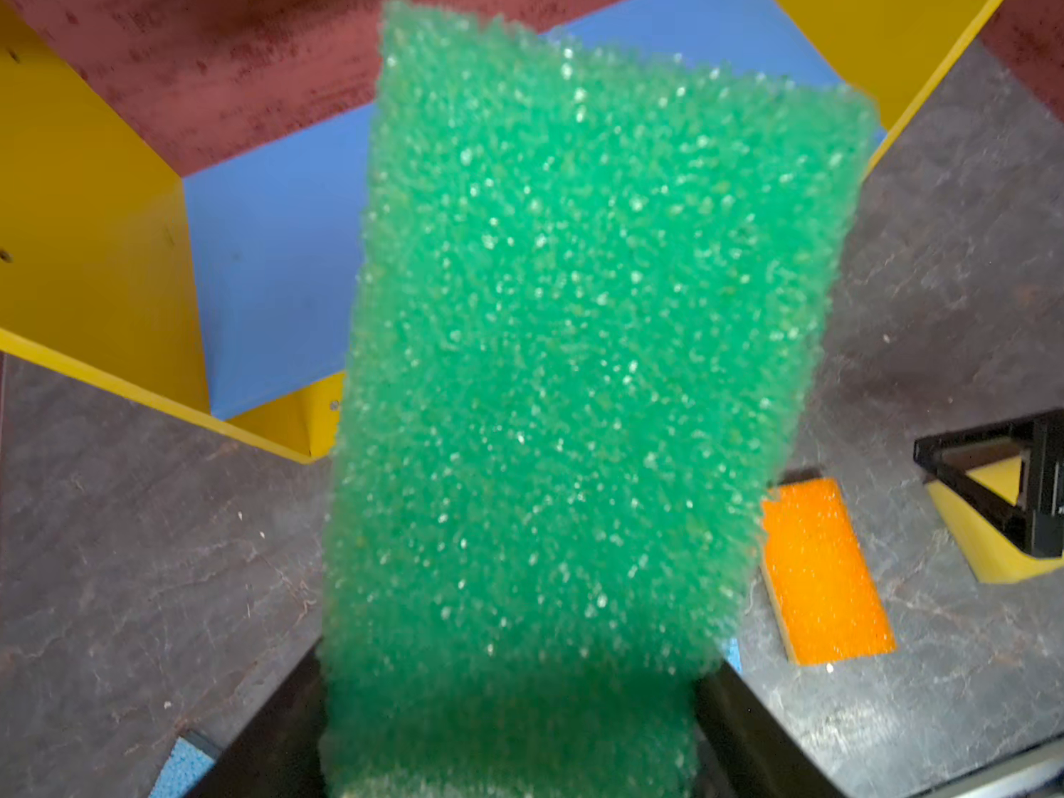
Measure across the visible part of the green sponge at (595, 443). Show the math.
Actual size ~ 5.8 cm
Opposite edges: (346, 394), (773, 478)
Apparent size = sqrt((773 - 346)**2 + (478 - 394)**2) = 435 px
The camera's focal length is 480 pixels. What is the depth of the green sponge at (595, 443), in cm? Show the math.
Depth = focal length * actual size / apparent size = 480 * 5.8 / 435 = 6.4 cm
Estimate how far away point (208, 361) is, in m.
0.330
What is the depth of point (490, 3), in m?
0.530
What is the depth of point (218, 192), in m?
0.380
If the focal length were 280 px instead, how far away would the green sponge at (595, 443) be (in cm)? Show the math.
Depth = focal length * actual size / apparent size = 280 * 5.8 / 435 = 3.7 cm
